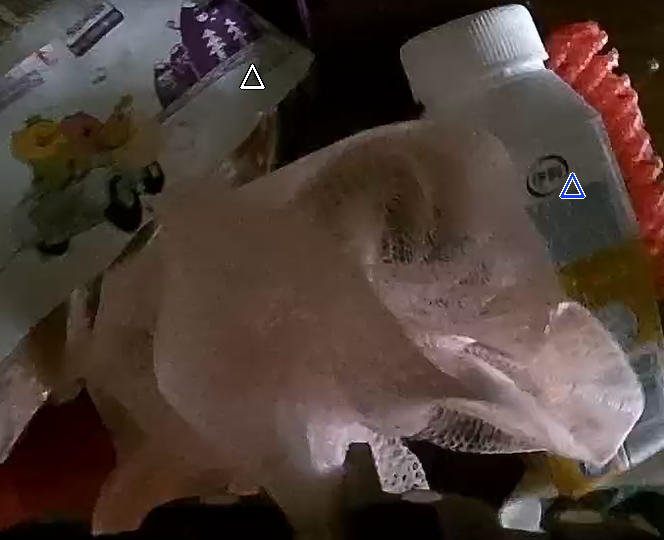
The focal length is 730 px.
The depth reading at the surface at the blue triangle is 7.1 inches.
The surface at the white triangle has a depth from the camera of 7.5 inches.
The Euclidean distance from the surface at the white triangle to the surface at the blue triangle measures 3.5 inches.
